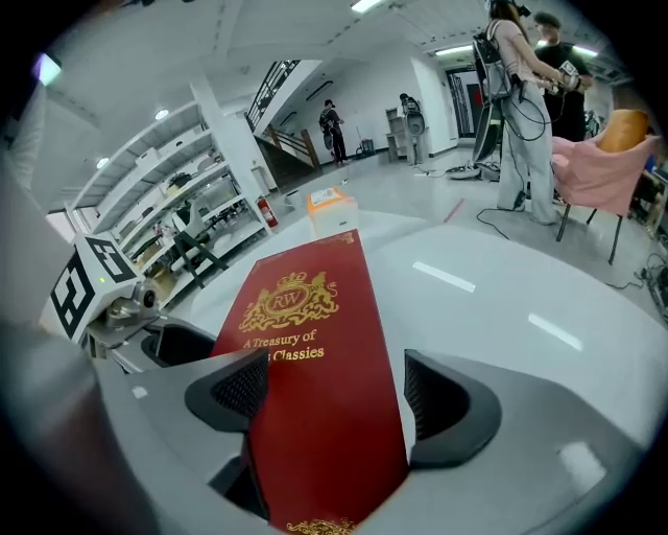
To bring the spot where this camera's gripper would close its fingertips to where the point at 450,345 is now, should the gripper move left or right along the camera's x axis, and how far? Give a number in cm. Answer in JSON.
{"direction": "right", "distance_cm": 11.0}

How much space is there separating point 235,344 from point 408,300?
18.2cm

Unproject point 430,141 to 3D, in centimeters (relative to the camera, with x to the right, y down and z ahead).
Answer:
(210.0, -283.9, 253.3)

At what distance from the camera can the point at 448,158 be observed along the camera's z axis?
2356 millimetres

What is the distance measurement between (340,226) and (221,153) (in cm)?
218.3

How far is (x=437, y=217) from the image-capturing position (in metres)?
0.993

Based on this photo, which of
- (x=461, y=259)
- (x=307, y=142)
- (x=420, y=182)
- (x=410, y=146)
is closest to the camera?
(x=461, y=259)

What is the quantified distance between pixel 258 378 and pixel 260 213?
2.025 meters

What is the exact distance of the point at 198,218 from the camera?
3.564 feet

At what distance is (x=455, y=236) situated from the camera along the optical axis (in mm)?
206

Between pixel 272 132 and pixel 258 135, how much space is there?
39.52 inches

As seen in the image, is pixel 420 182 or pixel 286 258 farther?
pixel 420 182

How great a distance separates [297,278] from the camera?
15.4cm

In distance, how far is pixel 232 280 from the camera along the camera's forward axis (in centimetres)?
34.9

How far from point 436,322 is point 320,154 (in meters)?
6.467

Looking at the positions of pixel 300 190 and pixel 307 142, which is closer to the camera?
pixel 300 190

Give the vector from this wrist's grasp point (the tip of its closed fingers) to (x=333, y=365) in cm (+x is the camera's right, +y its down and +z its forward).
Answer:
(0.7, 1.1, -0.8)

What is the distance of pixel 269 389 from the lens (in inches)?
3.81

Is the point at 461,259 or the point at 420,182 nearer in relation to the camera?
the point at 461,259

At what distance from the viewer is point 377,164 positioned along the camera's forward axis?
317.0 centimetres

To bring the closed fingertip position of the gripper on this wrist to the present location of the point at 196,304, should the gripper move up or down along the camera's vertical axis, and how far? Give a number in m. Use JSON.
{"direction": "down", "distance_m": 0.032}

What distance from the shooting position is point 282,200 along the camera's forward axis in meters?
2.382

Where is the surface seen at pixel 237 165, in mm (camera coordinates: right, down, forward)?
(-1255, -1383, 1634)

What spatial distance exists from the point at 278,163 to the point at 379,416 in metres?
5.675

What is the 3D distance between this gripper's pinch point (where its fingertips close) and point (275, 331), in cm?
4.7

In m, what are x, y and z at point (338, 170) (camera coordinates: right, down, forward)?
(0.089, -1.932, 2.713)

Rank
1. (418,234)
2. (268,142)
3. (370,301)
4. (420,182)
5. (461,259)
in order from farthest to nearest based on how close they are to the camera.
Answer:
1. (268,142)
2. (420,182)
3. (418,234)
4. (461,259)
5. (370,301)
